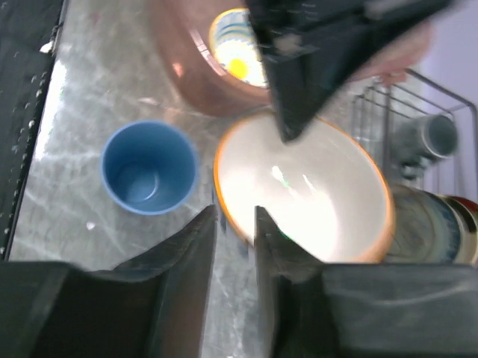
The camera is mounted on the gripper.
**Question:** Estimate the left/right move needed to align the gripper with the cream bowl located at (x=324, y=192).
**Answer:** 6.5 centimeters right

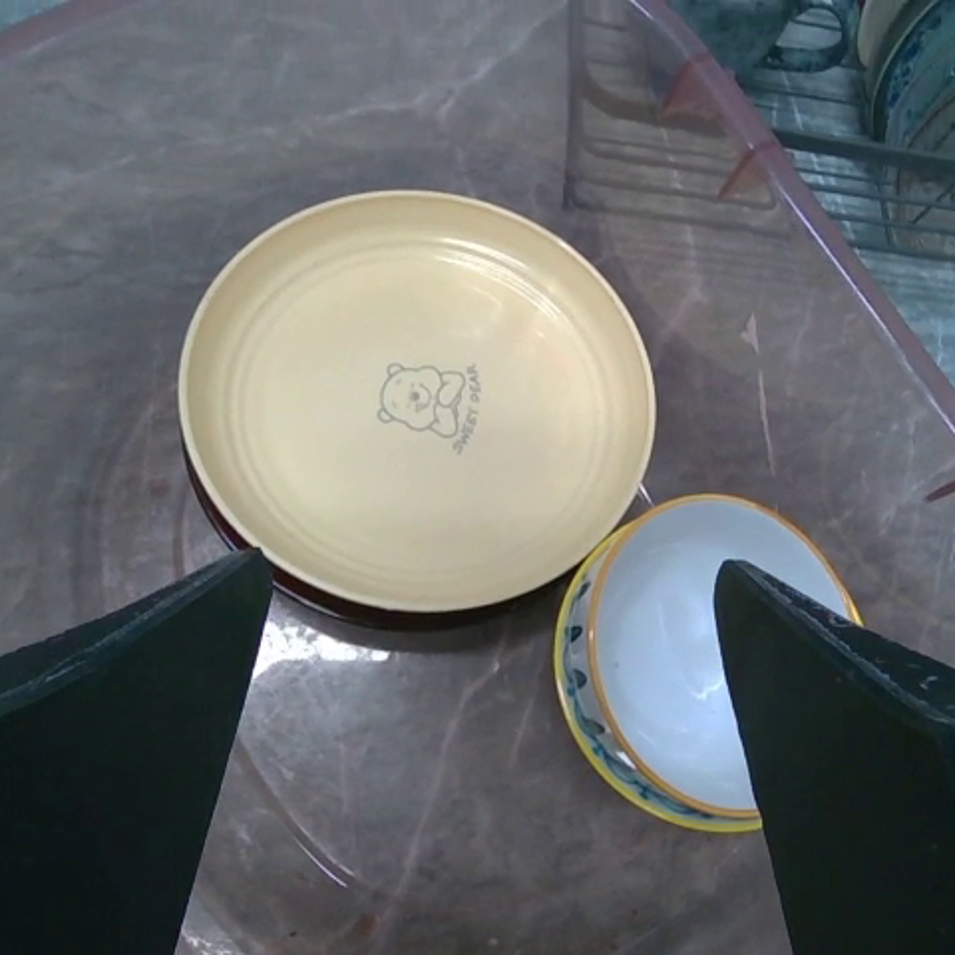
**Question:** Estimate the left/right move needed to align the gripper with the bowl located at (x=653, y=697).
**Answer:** 5.3 centimeters right

